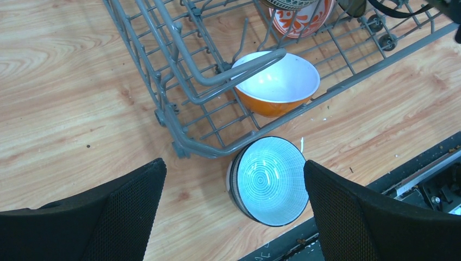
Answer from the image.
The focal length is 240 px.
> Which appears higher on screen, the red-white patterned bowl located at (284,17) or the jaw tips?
the red-white patterned bowl located at (284,17)
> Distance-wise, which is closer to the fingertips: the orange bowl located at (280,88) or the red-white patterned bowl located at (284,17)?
the orange bowl
